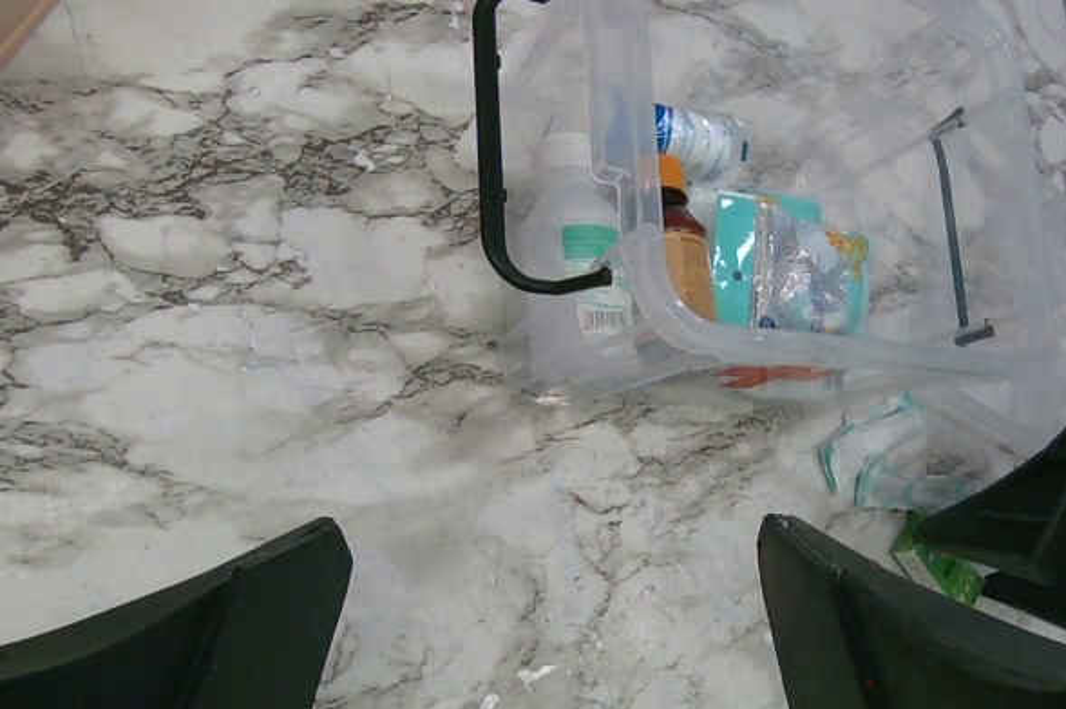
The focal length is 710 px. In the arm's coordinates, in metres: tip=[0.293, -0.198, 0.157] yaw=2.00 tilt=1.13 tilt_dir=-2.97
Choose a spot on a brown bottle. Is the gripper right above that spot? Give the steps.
Brown bottle: pixel (685, 236)
Going straight down, the gripper lands at: (387, 555)
Offset right in the image ≈ 0.110 m
Offset up in the image ≈ 0.138 m
Image right, in the arm's axes = (cos(yaw), sin(yaw)) = (cos(2.00), sin(2.00)) = (-0.416, 0.909)
Image up, in the arm's axes = (-sin(yaw), cos(yaw)) = (-0.909, -0.416)
Move = offset right × image right + offset up × image up = 0.110 × (-0.416, 0.909) + 0.138 × (-0.909, -0.416) = (-0.171, 0.043) m
Target = tip + move = (0.293, -0.198) + (-0.171, 0.043) = (0.122, -0.155) m
Length of the move = √((-0.171)² + 0.043²) = 0.176 m
Lined up (within 0.02 m)? 0.176 ≥ 0.02, so no
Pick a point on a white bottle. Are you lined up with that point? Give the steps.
White bottle: pixel (569, 230)
Going straight down, the gripper lands at: (387, 555)
Offset right in the image ≈ 0.055 m
Offset up in the image ≈ 0.128 m
Image right, in the arm's axes = (cos(yaw), sin(yaw)) = (cos(2.00), sin(2.00)) = (-0.416, 0.909)
Image up, in the arm's axes = (-sin(yaw), cos(yaw)) = (-0.909, -0.416)
Move = offset right × image right + offset up × image up = 0.055 × (-0.416, 0.909) + 0.128 × (-0.909, -0.416) = (-0.139, -0.003) m
Target = tip + move = (0.293, -0.198) + (-0.139, -0.003) = (0.154, -0.201) m
Length of the move = √((-0.139)² + (-0.003)²) = 0.139 m
Lined up (within 0.02 m)? 0.139 ≥ 0.02, so no
